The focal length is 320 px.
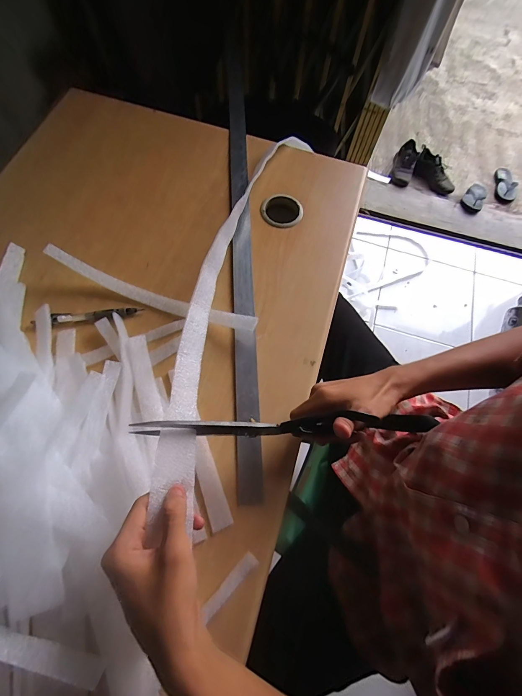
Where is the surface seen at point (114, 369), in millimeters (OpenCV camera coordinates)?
(-172, 26, 374)

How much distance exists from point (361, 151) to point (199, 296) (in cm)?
111.6

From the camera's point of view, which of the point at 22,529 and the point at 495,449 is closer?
the point at 495,449

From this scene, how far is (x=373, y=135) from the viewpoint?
1.113 metres

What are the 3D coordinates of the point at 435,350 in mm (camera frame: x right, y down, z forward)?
(704, 11, 1276)

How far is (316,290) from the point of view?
468mm

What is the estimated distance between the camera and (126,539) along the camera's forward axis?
0.249 m

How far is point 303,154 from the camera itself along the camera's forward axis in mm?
566

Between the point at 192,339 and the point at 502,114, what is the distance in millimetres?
2745

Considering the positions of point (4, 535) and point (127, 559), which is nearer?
point (127, 559)

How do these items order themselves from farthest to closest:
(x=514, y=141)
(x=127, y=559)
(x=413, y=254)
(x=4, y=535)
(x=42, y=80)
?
(x=514, y=141) → (x=413, y=254) → (x=42, y=80) → (x=4, y=535) → (x=127, y=559)

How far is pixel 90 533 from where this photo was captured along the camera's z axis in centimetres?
28.7

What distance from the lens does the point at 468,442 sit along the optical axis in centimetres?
27.4

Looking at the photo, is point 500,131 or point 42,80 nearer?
point 42,80

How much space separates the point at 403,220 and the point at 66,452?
64.01 inches

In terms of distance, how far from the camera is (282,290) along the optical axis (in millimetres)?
465

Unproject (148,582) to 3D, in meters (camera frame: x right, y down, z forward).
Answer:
(-0.081, 0.169, 0.228)

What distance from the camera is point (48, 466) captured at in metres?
0.299

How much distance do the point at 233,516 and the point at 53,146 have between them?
2.142 ft

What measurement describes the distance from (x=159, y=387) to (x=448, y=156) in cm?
204.3

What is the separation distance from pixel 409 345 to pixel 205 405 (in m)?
1.097

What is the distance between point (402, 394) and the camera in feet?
1.118

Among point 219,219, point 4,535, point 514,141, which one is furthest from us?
point 514,141
